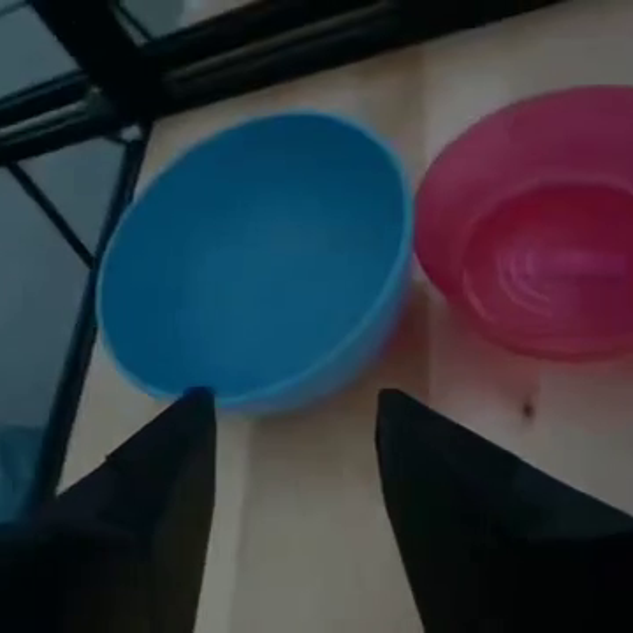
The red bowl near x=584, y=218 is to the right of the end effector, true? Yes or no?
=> yes
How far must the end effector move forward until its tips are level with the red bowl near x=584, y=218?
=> 16.6 cm more.
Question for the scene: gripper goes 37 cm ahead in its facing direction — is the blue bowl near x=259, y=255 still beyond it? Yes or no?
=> no
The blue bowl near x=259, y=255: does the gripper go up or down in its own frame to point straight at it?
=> The gripper should go down.
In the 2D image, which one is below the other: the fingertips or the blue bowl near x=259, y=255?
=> The fingertips appear below the blue bowl near x=259, y=255 in the 2D image.
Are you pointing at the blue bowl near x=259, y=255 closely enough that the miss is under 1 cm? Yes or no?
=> no
